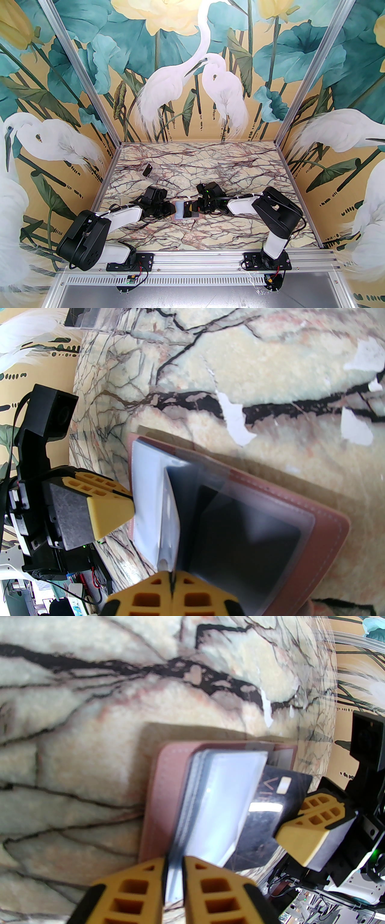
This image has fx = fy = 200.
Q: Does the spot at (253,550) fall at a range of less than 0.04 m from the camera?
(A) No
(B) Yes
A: (A)
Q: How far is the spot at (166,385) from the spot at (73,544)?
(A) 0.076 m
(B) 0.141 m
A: (B)
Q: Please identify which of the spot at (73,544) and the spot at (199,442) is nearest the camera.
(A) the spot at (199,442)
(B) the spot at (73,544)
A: (A)
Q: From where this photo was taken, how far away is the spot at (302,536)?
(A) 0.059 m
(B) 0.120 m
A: (A)
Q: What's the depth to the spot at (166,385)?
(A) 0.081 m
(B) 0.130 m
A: (B)
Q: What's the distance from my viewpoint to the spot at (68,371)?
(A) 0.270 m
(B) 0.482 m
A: (B)
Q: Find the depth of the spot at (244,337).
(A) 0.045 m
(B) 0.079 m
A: (B)
